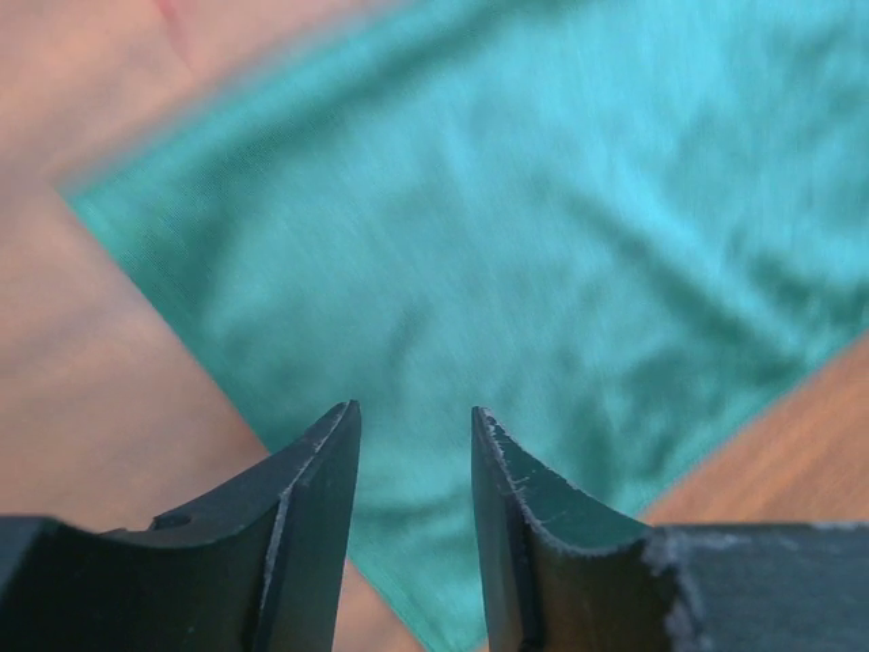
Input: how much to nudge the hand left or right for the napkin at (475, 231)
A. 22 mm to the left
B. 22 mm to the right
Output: B
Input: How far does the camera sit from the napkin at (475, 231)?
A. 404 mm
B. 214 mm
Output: B
